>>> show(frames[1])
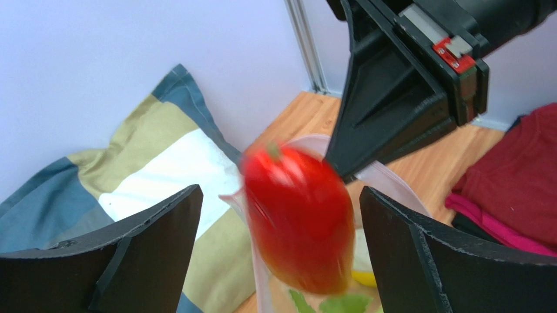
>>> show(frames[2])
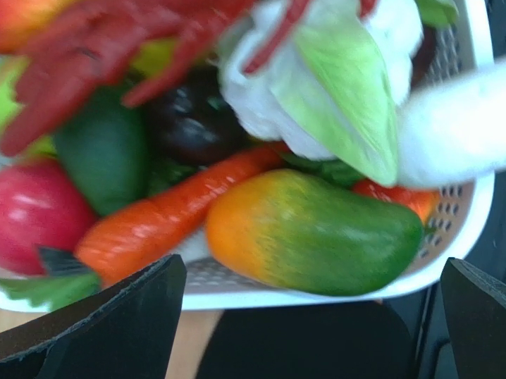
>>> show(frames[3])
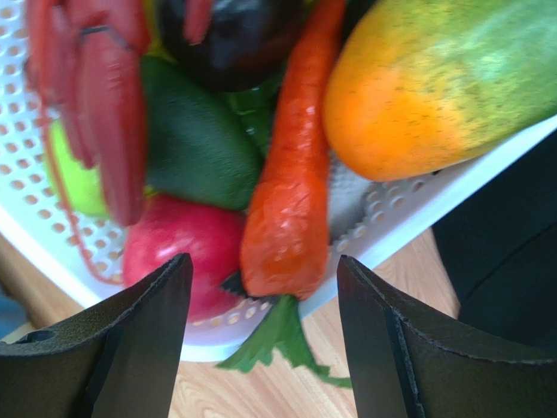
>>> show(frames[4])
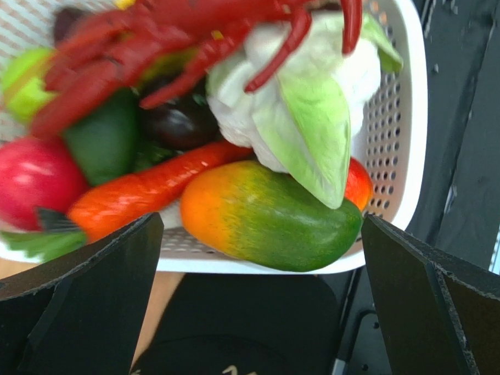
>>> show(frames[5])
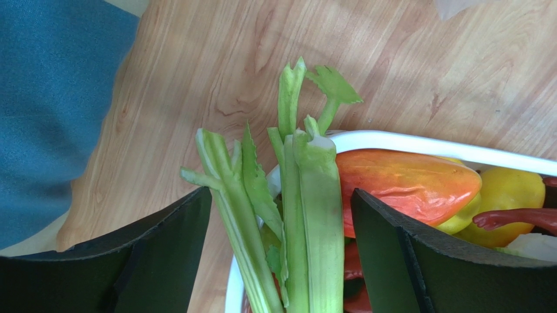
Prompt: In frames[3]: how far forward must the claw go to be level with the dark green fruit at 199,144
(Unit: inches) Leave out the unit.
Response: 2.1

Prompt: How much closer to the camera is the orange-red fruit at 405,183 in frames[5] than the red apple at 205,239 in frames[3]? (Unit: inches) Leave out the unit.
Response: 1.6

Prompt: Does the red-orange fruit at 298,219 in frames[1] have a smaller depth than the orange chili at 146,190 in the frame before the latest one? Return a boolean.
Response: true

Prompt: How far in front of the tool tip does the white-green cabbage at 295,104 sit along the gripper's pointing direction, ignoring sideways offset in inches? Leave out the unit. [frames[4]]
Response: 2.7

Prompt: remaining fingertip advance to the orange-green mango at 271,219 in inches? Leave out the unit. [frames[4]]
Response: 1.7

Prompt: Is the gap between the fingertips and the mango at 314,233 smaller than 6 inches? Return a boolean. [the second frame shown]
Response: true

